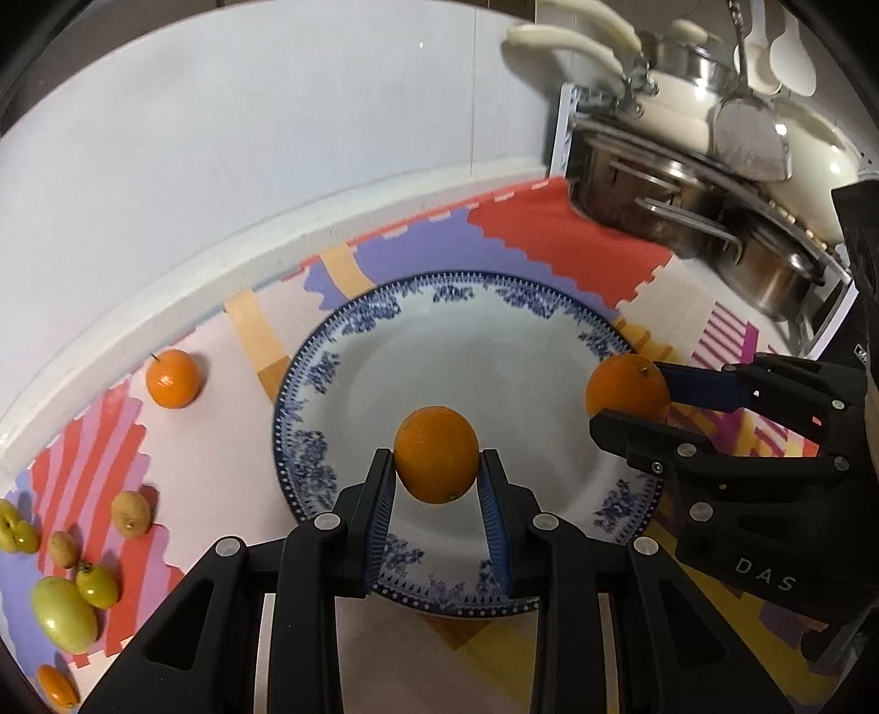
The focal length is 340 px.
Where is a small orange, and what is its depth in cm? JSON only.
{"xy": [434, 442], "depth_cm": 10.5}
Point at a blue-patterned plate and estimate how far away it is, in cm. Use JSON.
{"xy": [505, 350], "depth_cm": 20.9}
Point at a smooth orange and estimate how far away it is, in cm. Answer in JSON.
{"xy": [172, 375], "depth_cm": 16.5}
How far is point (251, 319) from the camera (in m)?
0.226
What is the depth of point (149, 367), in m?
0.162
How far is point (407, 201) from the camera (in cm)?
28.1
